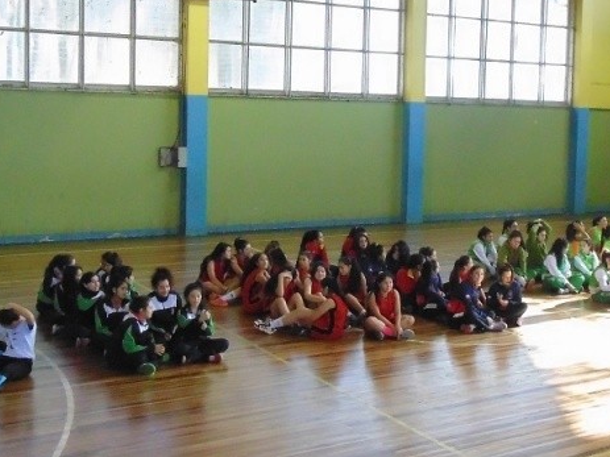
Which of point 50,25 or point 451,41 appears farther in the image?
point 451,41

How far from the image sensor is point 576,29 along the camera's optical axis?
795 inches

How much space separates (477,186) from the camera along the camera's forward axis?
19.4 metres

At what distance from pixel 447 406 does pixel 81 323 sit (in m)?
3.70

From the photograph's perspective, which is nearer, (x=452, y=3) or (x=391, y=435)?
(x=391, y=435)

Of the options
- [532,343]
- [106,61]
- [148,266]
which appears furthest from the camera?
[106,61]

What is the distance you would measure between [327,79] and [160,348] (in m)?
10.4

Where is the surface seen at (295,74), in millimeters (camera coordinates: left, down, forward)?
(167, -2850, 17133)

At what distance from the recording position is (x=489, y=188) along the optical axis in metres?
19.6

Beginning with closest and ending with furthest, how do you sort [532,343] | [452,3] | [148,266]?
1. [532,343]
2. [148,266]
3. [452,3]

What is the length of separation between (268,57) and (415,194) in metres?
4.07

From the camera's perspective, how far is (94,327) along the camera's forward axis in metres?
8.64

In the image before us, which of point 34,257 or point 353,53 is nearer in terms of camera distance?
point 34,257

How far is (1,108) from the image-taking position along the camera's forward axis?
14592 millimetres

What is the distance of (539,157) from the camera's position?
20.2 metres

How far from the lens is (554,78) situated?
20290mm

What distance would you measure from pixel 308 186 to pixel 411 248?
304 cm

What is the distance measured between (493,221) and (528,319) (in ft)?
29.7

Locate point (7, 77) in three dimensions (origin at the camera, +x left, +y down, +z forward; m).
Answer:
(4.63, -2.36, 14.68)

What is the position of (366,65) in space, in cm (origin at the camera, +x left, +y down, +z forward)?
(-120, -316, 1787)

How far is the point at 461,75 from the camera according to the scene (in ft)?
62.4

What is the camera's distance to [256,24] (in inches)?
654

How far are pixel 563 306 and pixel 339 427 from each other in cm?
527
